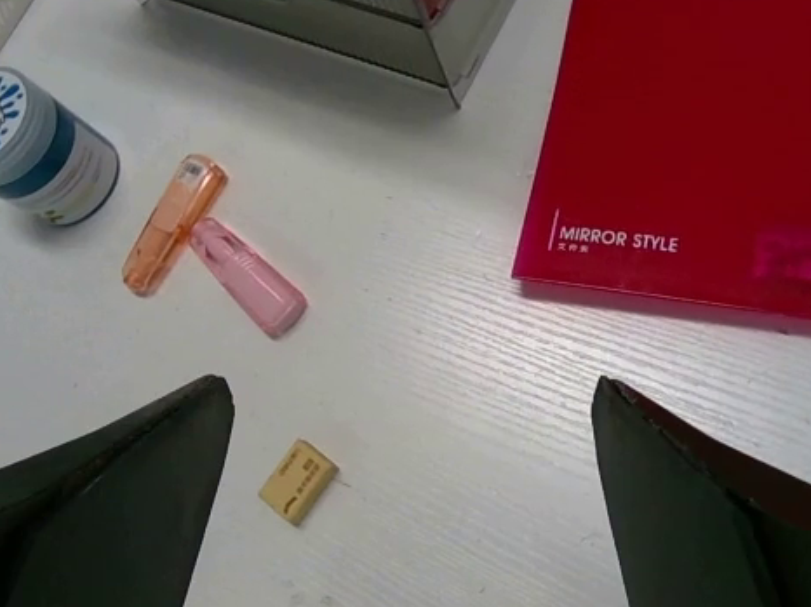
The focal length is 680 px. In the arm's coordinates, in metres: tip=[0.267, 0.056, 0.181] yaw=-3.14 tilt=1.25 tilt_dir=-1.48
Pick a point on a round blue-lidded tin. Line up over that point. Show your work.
Round blue-lidded tin: pixel (6, 134)
Where the gripper would land: (517, 482)
Offset right in the image ≈ -0.253 m
Offset up in the image ≈ 0.172 m
Image right, in the arm's axes = (cos(yaw), sin(yaw)) = (cos(-3.14), sin(-3.14)) = (-1.000, -0.002)
Image up, in the arm's axes = (-sin(yaw), cos(yaw)) = (0.002, -1.000)
Move = offset right × image right + offset up × image up = -0.253 × (-1.000, -0.002) + 0.172 × (0.002, -1.000) = (0.253, -0.171) m
Target = tip + move = (0.267, 0.056) + (0.253, -0.171) = (0.520, -0.115) m
Distance to move = √(0.253² + (-0.171)²) = 0.305 m
Lined up to begin with (within 0.02 m)? 0.305 ≥ 0.02, so no
